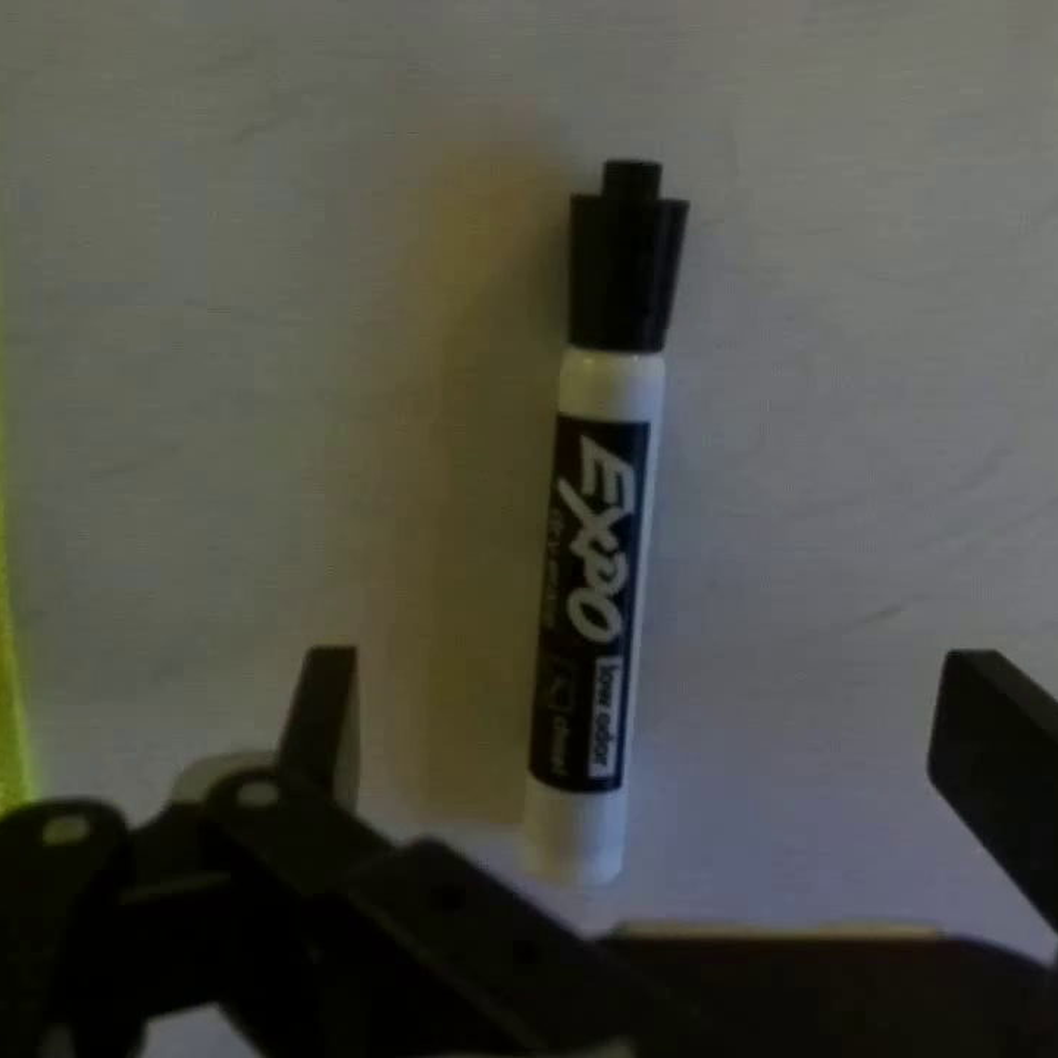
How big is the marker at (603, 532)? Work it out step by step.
True span ≈ 12.8 cm
Endpoints: (576, 880), (633, 161)
Span in the image = √((633 - 576)² + (880 - 161)²) = 721 px
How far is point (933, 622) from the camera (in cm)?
20.9
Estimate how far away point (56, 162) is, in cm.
16.8
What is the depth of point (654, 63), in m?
0.174
